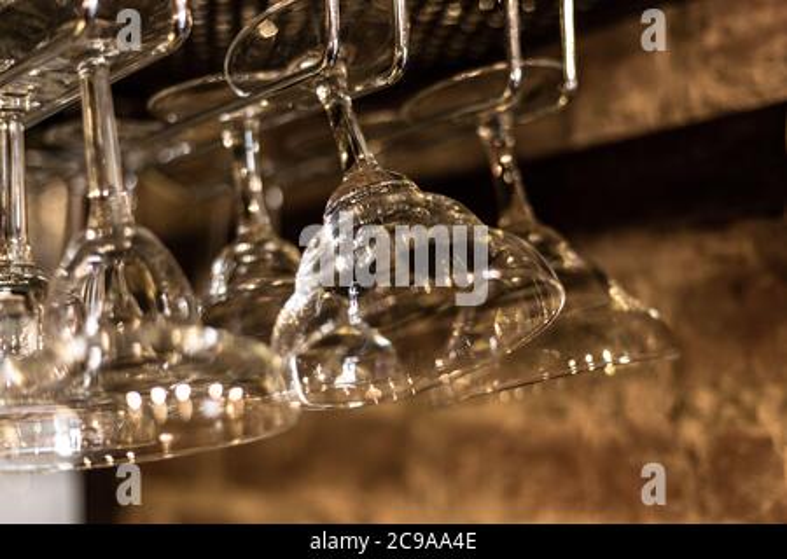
pixel (689, 404) distance from lens (inches):
58.7
3D distance between the glass stem near (102, 151) and the transparent glass near (588, 301) (inches):
11.9
the transparent glass near (588, 301) distance to camera (inches):
46.7
distance camera to the glass stem near (102, 151) (inches):
39.8
camera depth of the hanging wine glass near (254, 236) (inches):
46.5
pixel (786, 49) range from camera (inches):
54.9
pixel (149, 21) camera depth (inches):
38.7
